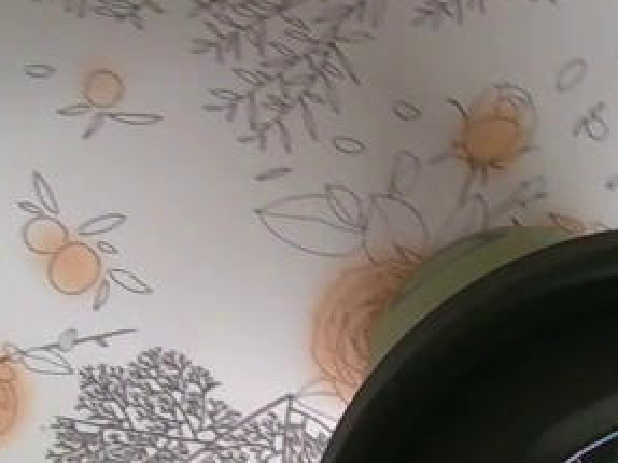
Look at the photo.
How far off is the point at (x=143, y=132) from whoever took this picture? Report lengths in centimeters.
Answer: 20.4
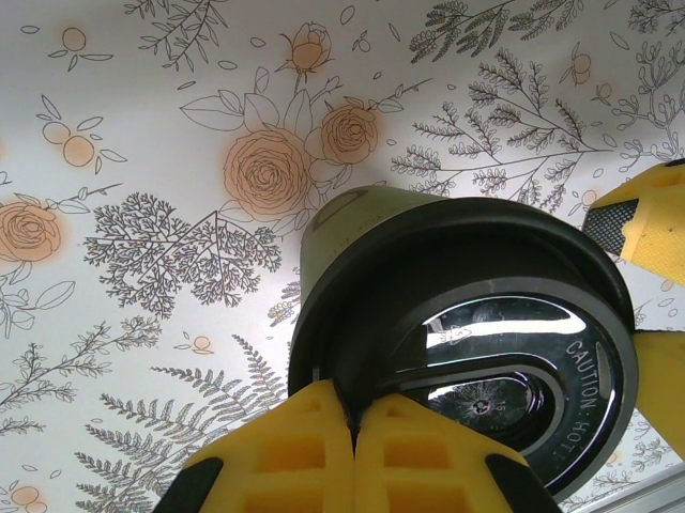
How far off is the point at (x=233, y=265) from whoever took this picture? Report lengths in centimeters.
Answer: 20.0
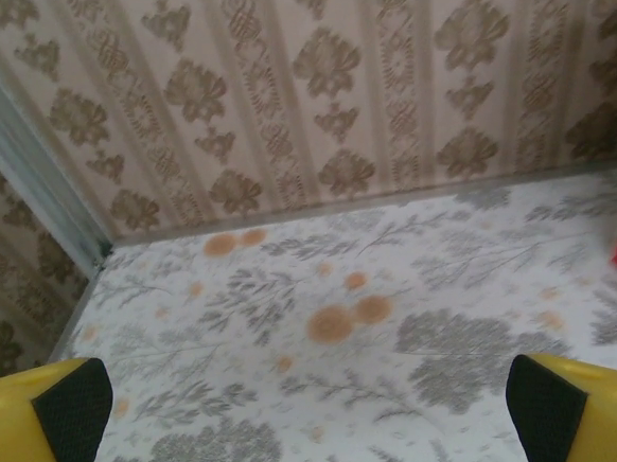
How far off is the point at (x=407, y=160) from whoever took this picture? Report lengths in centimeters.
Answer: 49.0
